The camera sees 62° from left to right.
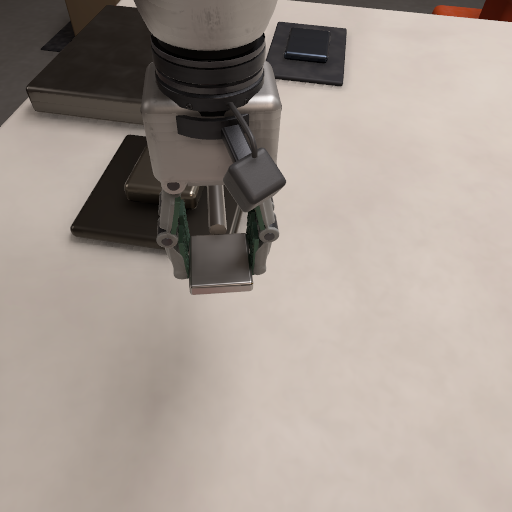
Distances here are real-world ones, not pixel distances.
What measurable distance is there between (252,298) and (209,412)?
15.9cm

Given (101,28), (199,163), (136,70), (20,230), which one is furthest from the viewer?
(101,28)

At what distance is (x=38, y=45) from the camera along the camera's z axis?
279.2 centimetres

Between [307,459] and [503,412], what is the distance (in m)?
0.232

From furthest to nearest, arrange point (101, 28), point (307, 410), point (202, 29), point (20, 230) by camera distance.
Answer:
point (101, 28), point (20, 230), point (307, 410), point (202, 29)

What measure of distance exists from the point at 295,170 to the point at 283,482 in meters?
0.491

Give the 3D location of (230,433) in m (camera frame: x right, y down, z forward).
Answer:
(-0.027, 0.191, 0.459)

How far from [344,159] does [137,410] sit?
0.537 meters

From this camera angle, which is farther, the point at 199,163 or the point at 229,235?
the point at 229,235

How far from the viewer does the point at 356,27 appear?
1.120 metres

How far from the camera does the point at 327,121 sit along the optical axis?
840 mm

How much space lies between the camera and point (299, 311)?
1.835 feet

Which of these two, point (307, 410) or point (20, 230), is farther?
point (20, 230)

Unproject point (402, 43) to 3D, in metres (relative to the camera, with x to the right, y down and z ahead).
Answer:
(0.367, -0.532, 1.069)

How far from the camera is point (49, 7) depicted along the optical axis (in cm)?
317.5

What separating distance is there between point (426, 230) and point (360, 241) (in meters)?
0.110

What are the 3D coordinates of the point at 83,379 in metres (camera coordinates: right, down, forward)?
(-0.199, 0.142, 0.492)

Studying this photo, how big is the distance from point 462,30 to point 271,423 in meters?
1.152

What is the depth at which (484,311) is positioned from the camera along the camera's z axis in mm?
568

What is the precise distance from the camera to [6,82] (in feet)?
8.174

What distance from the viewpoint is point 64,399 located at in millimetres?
477

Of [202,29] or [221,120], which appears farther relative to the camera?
[221,120]

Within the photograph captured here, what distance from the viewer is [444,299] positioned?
57.9 centimetres
